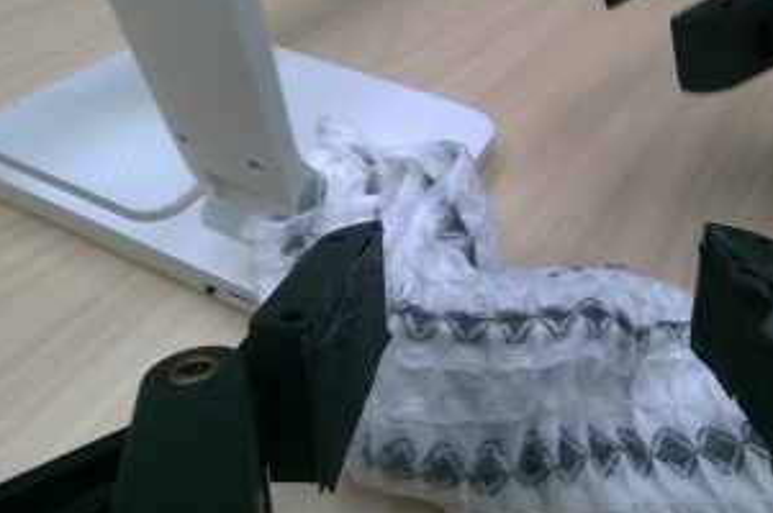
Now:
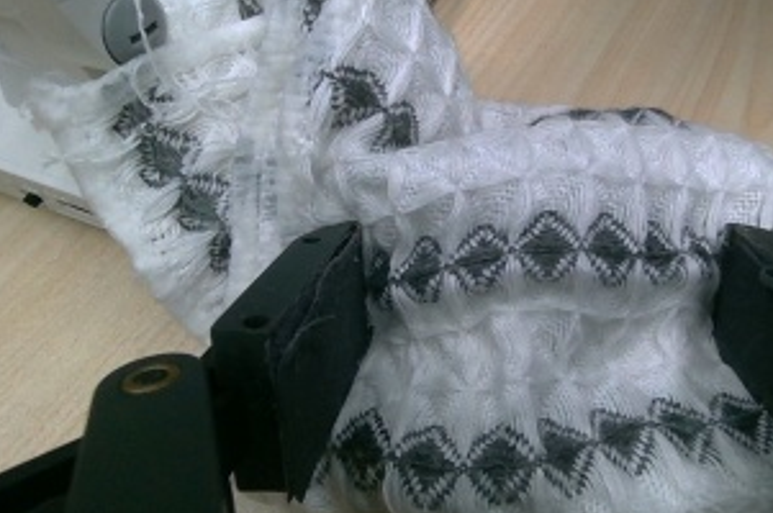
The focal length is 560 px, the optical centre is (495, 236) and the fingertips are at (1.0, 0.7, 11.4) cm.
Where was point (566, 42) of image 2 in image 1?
[566, 213]
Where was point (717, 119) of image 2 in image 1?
[666, 274]
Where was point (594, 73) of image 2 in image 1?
[584, 237]
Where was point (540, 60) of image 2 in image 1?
[547, 224]
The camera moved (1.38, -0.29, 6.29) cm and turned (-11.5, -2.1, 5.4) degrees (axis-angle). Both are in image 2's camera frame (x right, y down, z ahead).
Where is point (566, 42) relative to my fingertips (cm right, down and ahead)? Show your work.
Same point in image 1: (566, 213)
Lens distortion: small
Without the rotation = (566, 213) rotated by (11.5, 2.1, -5.4) degrees = (581, 90)
Disparity in y = 90 − 42 = 48 px
Pixels from centre = 90 − 236 = -146 px
Depth = (focal length × move down − pixels from centre × move ahead) ÷ disparity = (560 × (-0.29) − (-146) × 6.29) ÷ 48 = (-162.4 − (-918.34)) ÷ 48 = 755.94 ÷ 48 = 15.7 cm
Right of the camera = (x − centre x) × depth ÷ focal length = (566 − 495) × 15.7 ÷ 560 = 2.0 cm
Down from the camera = (y − centre y) × depth ÷ focal length = (42 − 236) × 15.7 ÷ 560 = -5.4 cm
From the fingertips = (right, down, depth) − fingertips = (2.0, -5.4, 15.7) − (1.0, 0.7, 11.4) = (1.0, -6.1, 4.3) cm
If I closed now, would that point be between the fingertips? no
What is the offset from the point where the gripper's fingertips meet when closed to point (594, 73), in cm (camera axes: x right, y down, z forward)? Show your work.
Same point in image 1: (584, 237)
Lens distortion: small
Without the rotation = (584, 237) rotated by (11.5, 2.1, -5.4) degrees = (602, 113)
Disparity in y = 113 − 73 = 40 px
Pixels from centre = 113 − 236 = -123 px
Depth = (focal length × move down − pixels from centre × move ahead) ÷ disparity = (560 × (-0.29) − (-123) × 6.29) ÷ 40 = (-162.4 − (-773.67)) ÷ 40 = 611.27 ÷ 40 = 15.3 cm
Right of the camera = (x − centre x) × depth ÷ focal length = (594 − 495) × 15.3 ÷ 560 = 2.7 cm
Down from the camera = (y − centre y) × depth ÷ focal length = (73 − 236) × 15.3 ÷ 560 = -4.5 cm
From the fingertips = (right, down, depth) − fingertips = (2.7, -4.5, 15.3) − (1.0, 0.7, 11.4) = (1.7, -5.2, 3.9) cm
If I closed now, would that point be between the fingertips? no
